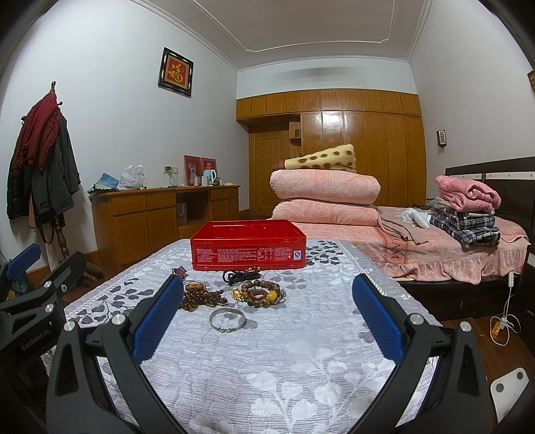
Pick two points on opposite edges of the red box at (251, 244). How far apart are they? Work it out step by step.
Real span ≈ 23.8 cm
Endpoints: (191, 246), (305, 243)
Apparent span = sqrt((305 - 191)^2 + (246 - 243)^2) = 114 px
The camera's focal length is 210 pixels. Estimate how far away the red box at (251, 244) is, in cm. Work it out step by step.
Distance from the camera = focal length * real span / apparent span = 210 * 23.8 / 114 = 43.8 cm
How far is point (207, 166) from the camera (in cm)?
307.9
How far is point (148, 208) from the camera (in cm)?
163.2
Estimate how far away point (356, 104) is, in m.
2.981
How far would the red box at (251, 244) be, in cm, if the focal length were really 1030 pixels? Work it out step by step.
Distance from the camera = focal length * real span / apparent span = 1030 * 23.8 / 114 = 215.0 cm
